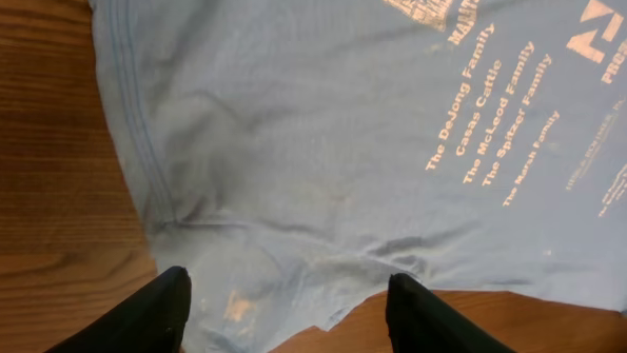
Which way and how far, horizontally and vertically, to line the fingers up with the grey garment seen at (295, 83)? (in inches)
Answer: You'd go 0.1 in to the right and 0.9 in up.
distance from camera to the grey garment? (in inches)
Answer: I'd say 8.6 in.
